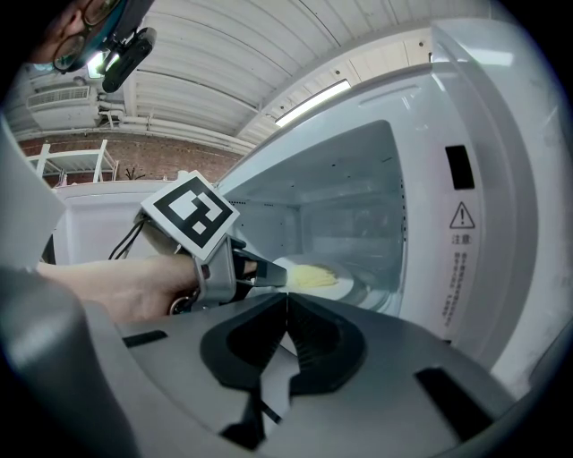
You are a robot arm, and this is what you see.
[request] distance from camera to pixel x=398, y=207? Reply in plain English.
[reply] Maybe 238 mm.
[request] Pixel x=219, y=250 — depth? Reply in plain English.
[reply] It's about 106 mm away.
[request] Checking: how far is pixel x=266, y=197 from my camera right now? Reply in plain English.
[reply] Its depth is about 276 mm.
[request] How far is pixel x=288, y=312 from where the picture was taken? Reply in plain English.
[reply] The camera is 97 mm from pixel x=288, y=312.
[request] Given 1000 mm, is pixel x=231, y=157 nearer the camera than that?
[reply] No.
[request] How far away does pixel x=267, y=131 sit from the point where this was shot? Reply in plain English.
[reply] Roughly 2187 mm from the viewpoint.
[request] What distance separates pixel x=242, y=211 from pixel x=231, y=157? Reply in plain English.
[reply] Close to 2560 mm.
